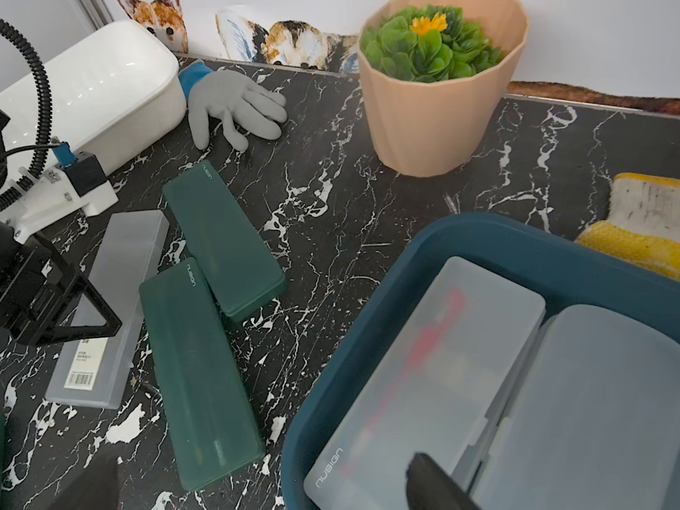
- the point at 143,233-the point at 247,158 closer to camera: the point at 143,233
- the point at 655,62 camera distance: 44.8 cm
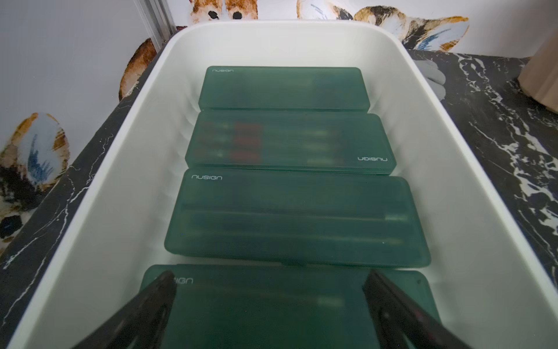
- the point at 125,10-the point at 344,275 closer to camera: the point at 344,275
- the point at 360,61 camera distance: 23.5 cm
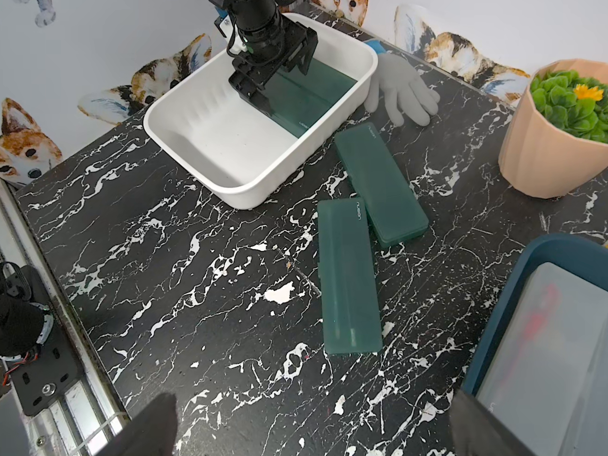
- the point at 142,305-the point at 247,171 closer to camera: the point at 142,305
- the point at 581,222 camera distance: 41.6 cm
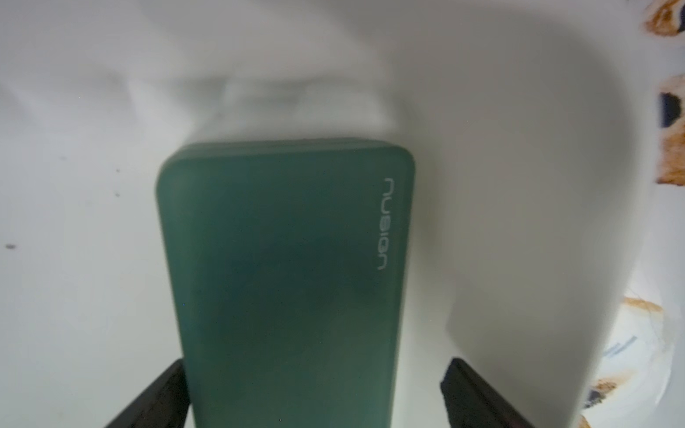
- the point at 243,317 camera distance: 7.9 cm
